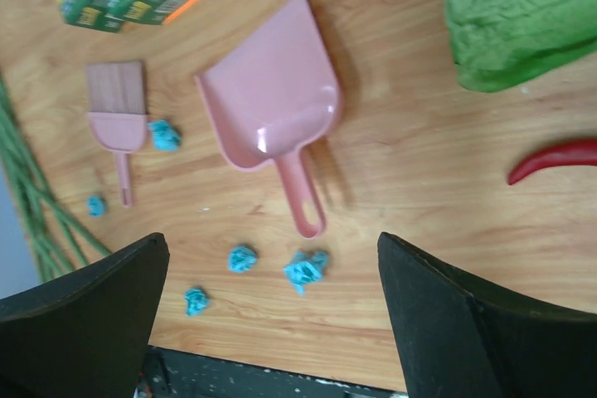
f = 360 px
Determine whether a 85 mm forward translation of the gripper moves the fingertips beyond the point level with the dustpan handle seen at (301, 195). Reply YES or NO.
Answer: NO
Going by the photo, to move the pink dustpan seen at (269, 89) to where the pink brush seen at (116, 82) is, would you go right or left?
Answer: left
Where the dustpan handle seen at (301, 195) is the reference, is the pink brush seen at (116, 82) right or left of it in the photo?
Answer: left
Vertical direction only, in the image: which way is the pink dustpan seen at (269, 89) from the dustpan handle seen at (301, 195), up or down?
Answer: up
In the frame, which way do you look from the dustpan handle seen at (301, 195) to find the pink brush seen at (116, 82): down or up?
Answer: up
